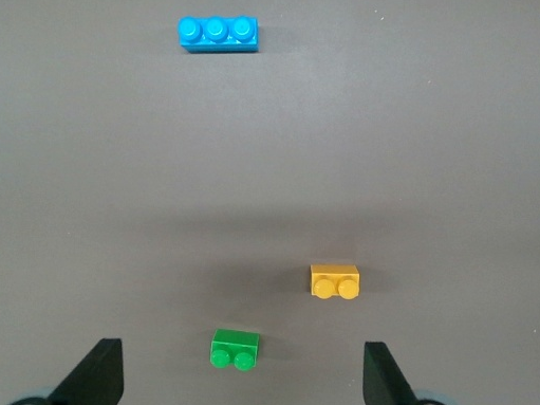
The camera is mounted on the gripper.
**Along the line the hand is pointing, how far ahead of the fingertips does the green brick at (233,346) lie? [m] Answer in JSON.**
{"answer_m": 0.377}

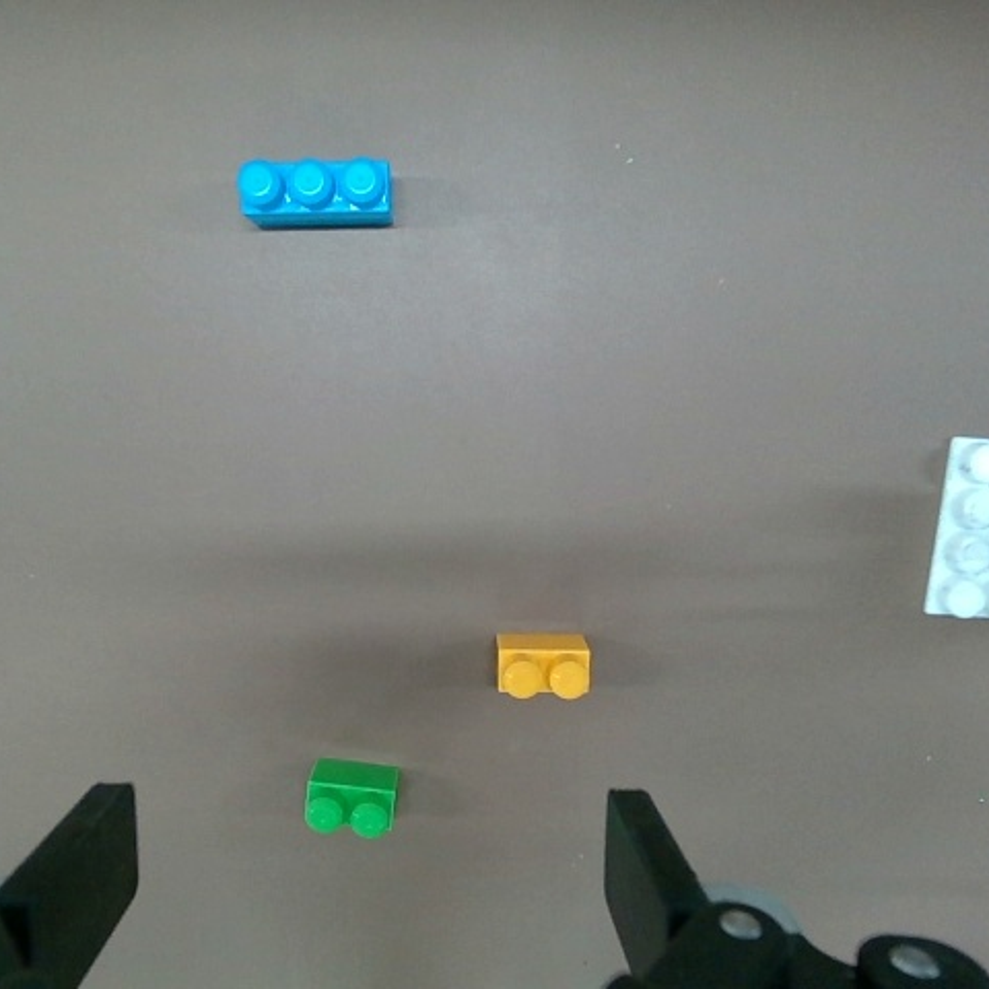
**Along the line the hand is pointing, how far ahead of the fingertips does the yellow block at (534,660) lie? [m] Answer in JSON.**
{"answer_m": 0.376}

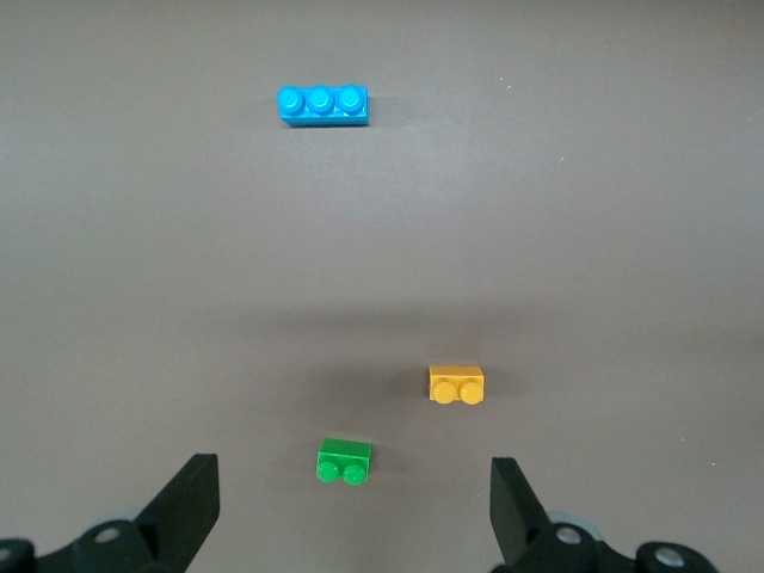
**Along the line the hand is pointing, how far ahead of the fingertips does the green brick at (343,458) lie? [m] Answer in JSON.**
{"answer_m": 0.379}

